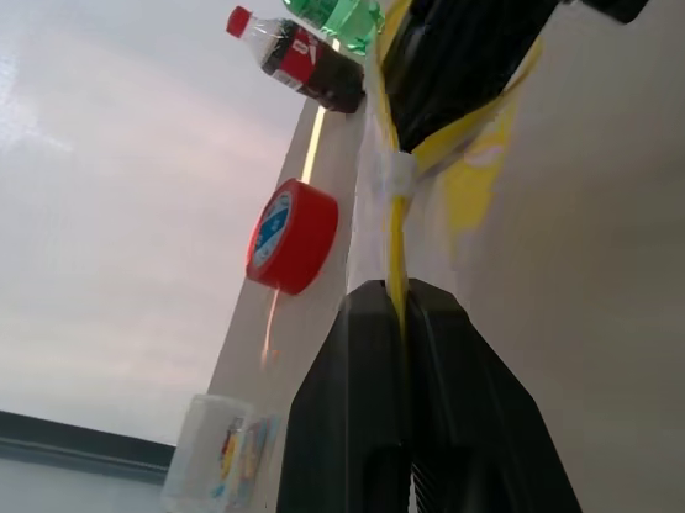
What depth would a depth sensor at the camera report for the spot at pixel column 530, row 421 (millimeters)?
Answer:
62 millimetres.
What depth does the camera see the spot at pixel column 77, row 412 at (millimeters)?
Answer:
704 millimetres.
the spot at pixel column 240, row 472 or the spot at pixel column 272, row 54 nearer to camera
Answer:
The spot at pixel column 240, row 472.
